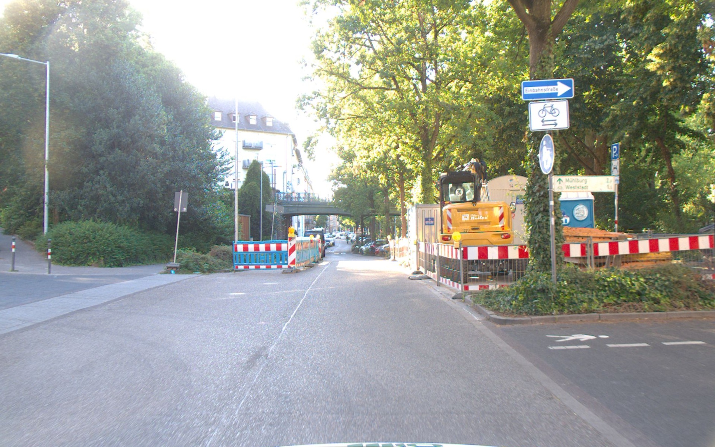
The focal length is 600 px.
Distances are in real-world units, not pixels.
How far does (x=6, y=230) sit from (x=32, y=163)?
8533 mm

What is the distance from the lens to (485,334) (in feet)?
26.6

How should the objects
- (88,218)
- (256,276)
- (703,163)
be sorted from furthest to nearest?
1. (703,163)
2. (88,218)
3. (256,276)

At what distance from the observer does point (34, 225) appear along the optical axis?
29.3 m

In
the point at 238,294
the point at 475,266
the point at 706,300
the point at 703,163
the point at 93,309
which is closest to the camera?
the point at 706,300

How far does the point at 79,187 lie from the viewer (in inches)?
1025

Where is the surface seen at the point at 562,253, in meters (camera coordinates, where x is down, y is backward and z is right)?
(0.63, -11.90, 3.94)

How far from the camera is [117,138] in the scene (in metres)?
25.7

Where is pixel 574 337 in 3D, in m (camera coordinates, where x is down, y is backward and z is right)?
(1.46, -7.83, 2.75)

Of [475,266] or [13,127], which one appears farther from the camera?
[13,127]

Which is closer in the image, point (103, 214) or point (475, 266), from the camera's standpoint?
point (475, 266)

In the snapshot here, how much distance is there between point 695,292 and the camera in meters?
9.71

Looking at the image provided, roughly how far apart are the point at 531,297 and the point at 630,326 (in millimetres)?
1506

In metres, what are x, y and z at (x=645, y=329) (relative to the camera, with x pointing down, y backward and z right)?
(1.42, -8.18, 3.84)

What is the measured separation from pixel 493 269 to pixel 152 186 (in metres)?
15.8

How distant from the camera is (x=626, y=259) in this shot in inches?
491

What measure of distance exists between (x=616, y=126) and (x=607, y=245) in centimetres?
1553

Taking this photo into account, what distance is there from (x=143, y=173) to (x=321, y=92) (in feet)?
26.7

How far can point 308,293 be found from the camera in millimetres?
13279

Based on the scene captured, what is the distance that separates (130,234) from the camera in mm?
23944

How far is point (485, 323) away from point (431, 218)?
12.1 metres

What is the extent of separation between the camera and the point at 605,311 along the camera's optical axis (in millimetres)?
9009

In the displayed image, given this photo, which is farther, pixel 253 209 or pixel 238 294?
pixel 253 209
